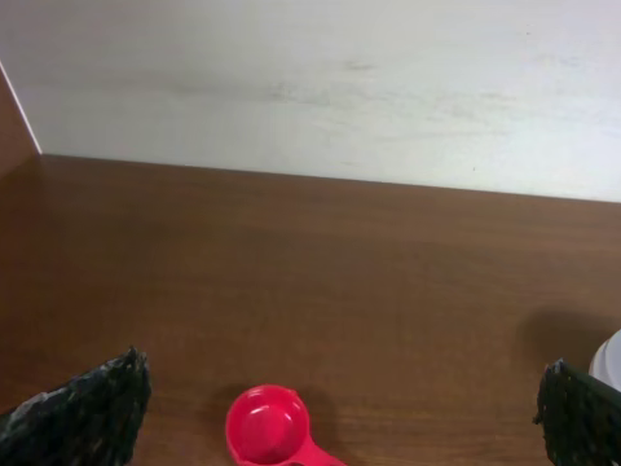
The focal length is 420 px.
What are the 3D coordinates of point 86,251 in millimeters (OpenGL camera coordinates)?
(-258, -22, -513)

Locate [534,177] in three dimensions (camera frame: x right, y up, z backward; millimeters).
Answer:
(342, 84, -607)

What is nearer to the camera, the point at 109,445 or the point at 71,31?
the point at 109,445

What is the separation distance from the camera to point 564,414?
0.275 ft

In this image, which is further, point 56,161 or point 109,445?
point 56,161

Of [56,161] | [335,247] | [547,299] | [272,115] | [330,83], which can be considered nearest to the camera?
[547,299]

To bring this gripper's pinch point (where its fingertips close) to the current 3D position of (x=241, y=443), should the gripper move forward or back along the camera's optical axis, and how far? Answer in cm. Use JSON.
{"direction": "forward", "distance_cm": 21.1}

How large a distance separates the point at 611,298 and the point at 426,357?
0.239m

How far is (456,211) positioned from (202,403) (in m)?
0.412

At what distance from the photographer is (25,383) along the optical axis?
36.8 cm

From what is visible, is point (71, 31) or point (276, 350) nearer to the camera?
point (276, 350)

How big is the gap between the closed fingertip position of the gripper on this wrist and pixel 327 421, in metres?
0.263

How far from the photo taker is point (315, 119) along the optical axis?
619 millimetres

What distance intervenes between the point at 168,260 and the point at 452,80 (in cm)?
43.0

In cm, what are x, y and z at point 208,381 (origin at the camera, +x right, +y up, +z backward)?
(-8.5, -12.6, -36.6)

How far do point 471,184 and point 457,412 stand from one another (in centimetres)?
39.5

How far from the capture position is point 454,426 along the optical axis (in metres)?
0.323

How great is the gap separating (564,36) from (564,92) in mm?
72

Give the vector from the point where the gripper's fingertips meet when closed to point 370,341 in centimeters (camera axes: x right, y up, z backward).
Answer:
(4.9, -6.9, -30.2)

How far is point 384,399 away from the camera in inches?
13.60

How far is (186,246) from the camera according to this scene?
0.520 m

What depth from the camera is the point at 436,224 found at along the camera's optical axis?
55.8cm

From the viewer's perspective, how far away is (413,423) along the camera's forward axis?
32.6 centimetres

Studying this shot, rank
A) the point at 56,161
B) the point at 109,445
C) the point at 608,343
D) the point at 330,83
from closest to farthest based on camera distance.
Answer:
the point at 109,445
the point at 608,343
the point at 330,83
the point at 56,161

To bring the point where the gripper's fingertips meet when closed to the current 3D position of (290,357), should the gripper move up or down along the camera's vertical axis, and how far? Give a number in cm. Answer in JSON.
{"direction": "down", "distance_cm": 7.9}

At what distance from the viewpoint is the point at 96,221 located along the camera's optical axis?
56.3cm

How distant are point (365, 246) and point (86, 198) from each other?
1.294 ft
